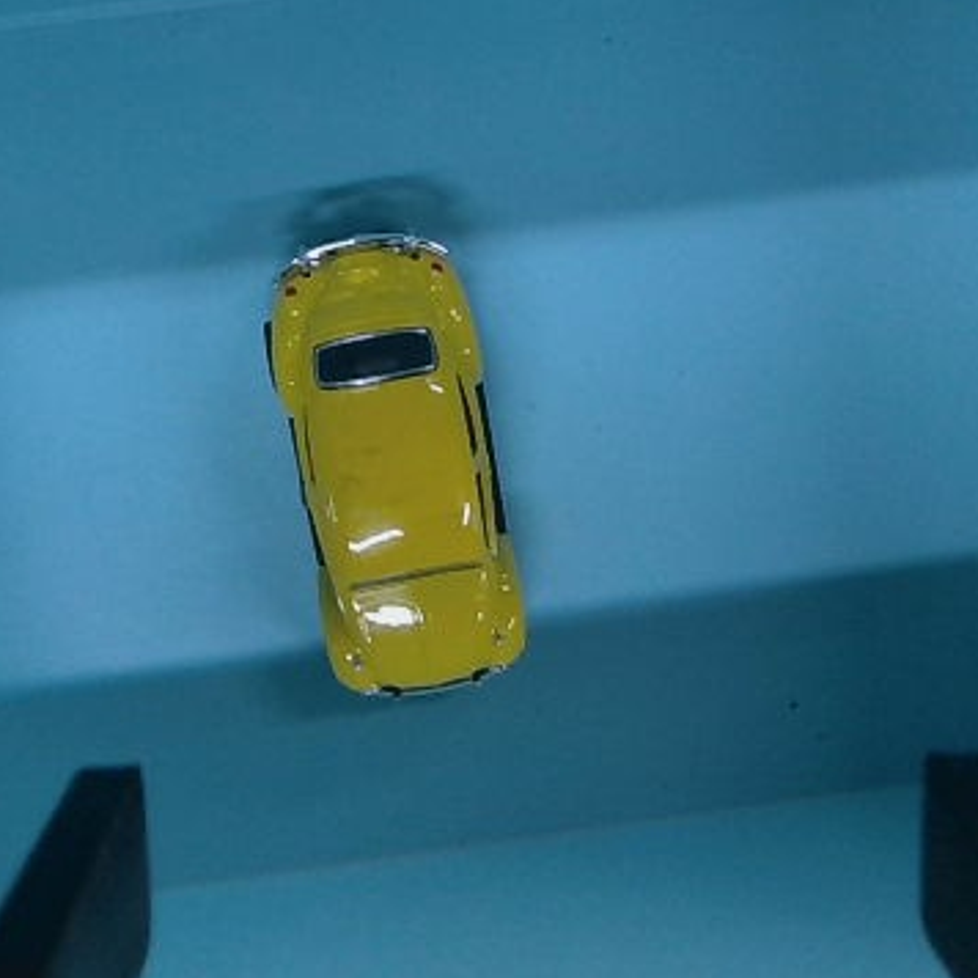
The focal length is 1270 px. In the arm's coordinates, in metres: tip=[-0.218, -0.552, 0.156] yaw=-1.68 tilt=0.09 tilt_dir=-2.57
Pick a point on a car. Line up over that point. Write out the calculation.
Car: pixel (374, 347)
Going straight down, the gripper lands at: (458, 513)
Gap right in the image ≈ -0.017 m
Gap up in the image ≈ 0.037 m
Image right, in the arm's axes = (cos(yaw), sin(yaw)) = (cos(-1.68), sin(-1.68)) = (-0.109, -0.994)
Image up, in the arm's axes = (-sin(yaw), cos(yaw)) = (0.994, -0.109)
Move = gap right × image right + gap up × image up = -0.017 × (-0.109, -0.994) + 0.037 × (0.994, -0.109) = (0.039, 0.013) m
Target = tip + move = (-0.218, -0.552) + (0.039, 0.013) = (-0.179, -0.539) m
Distance to move = √(0.039² + 0.013²) = 0.041 m
Already lined up (within 0.02 m)? 0.041 ≥ 0.02, so no
